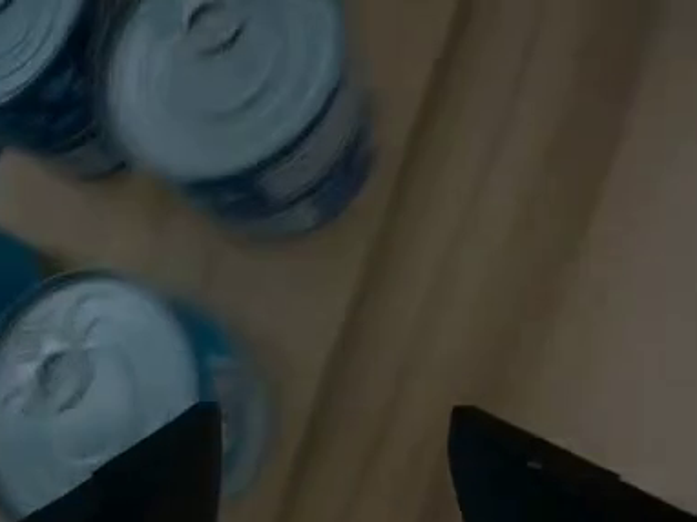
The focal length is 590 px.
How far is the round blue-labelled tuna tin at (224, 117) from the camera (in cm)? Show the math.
True size ≈ 8.4 cm
Endpoints: (108, 117), (367, 117)
Size in pixels = 367 - 108 = 259 px
Distance = focal length · true size / size in pixels = 590 · 8.4 / 259 = 19.1 cm
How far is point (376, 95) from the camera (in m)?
0.227
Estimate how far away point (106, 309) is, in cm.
18.0
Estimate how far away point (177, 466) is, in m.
0.079
